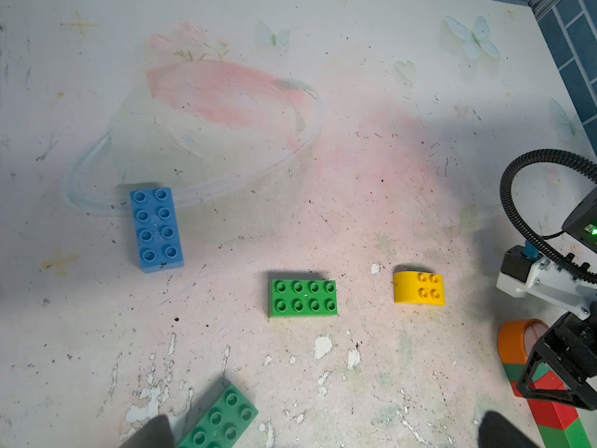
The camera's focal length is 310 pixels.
Operator: Can you tell how far the point at (365, 283) is from the camera, in m? Tell me briefly.
Robot: About 0.332 m from the camera.
Operator: Camera-to-point at (563, 115) range, in m? Tell me briefly.
Robot: I'd estimate 0.552 m.
Operator: Is the point at (73, 373) more than 0.1 m from where the picture was taken?
Robot: Yes.
Operator: How far is the point at (212, 38) from where the picture was taken, in m? Tell me briefly.
Robot: 0.370 m from the camera.
Operator: How much is the distance from the point at (285, 437) to the point at (277, 338), in m? Tell me briefly.
Robot: Roughly 0.078 m in a straight line.
Operator: What distance separates the point at (63, 160) from the camera, in m? Tell me briefly.
Robot: The depth is 0.288 m.
